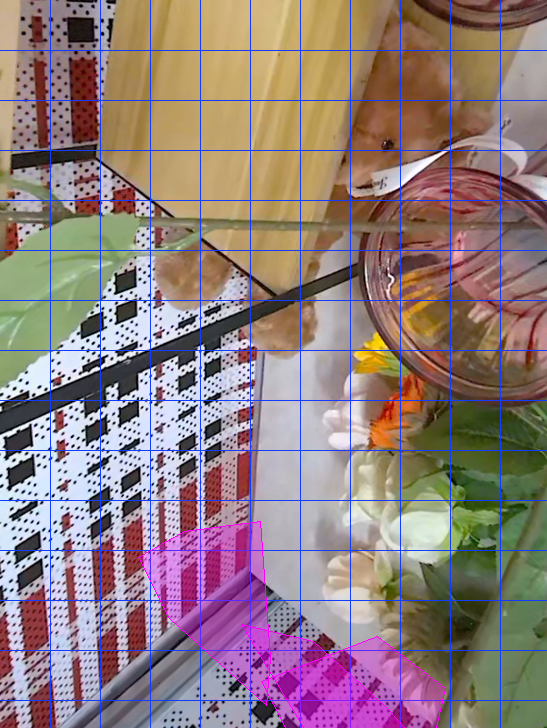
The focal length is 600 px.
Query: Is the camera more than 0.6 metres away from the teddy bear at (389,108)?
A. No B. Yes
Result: A
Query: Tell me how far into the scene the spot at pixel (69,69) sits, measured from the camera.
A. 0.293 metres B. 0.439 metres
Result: B
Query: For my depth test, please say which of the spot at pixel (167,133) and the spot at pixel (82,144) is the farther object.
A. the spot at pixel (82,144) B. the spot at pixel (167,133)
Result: A
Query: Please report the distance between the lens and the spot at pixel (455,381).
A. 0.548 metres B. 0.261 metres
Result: B
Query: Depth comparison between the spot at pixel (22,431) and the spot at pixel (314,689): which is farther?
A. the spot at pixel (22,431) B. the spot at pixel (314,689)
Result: B
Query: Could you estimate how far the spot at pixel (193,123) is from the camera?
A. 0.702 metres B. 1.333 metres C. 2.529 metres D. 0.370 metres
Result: D
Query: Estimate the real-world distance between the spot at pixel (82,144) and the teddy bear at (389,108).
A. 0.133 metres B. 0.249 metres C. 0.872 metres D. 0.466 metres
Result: B
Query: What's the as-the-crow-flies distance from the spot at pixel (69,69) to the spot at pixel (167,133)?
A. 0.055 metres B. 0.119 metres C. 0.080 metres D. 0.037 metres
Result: B
